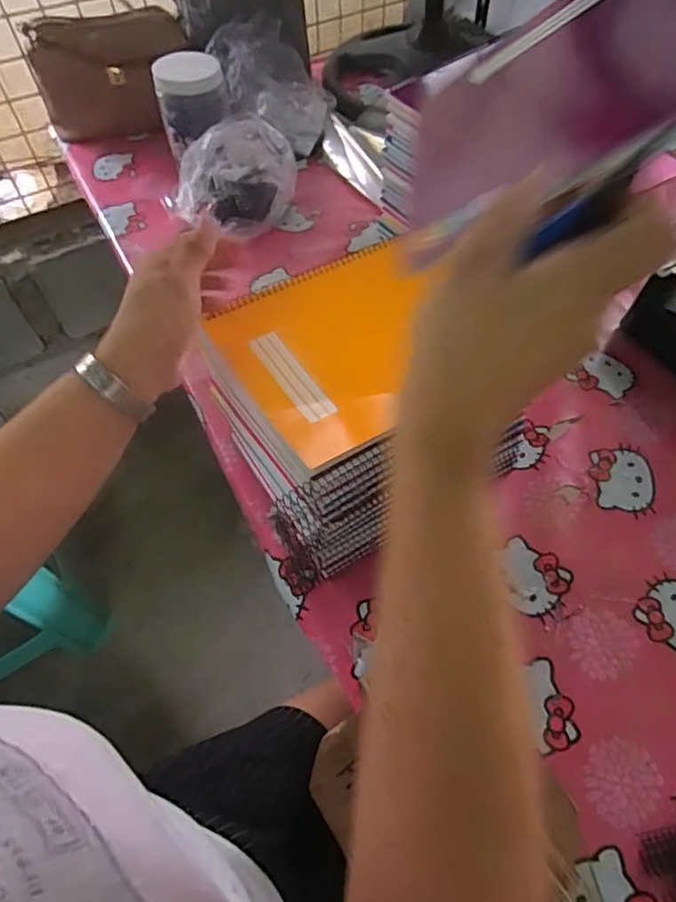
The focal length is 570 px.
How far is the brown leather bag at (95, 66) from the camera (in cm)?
93.5
